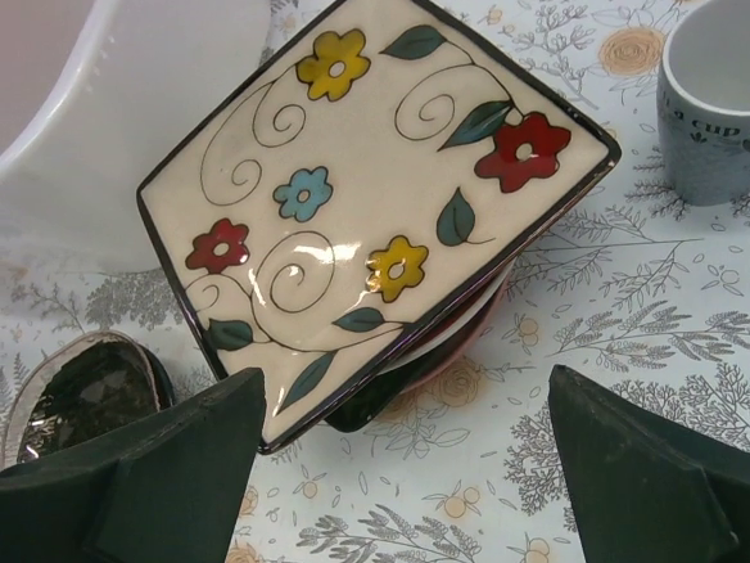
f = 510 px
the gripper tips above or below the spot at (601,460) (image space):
above
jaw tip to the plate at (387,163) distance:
15.2 centimeters
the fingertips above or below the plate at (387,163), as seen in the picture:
below
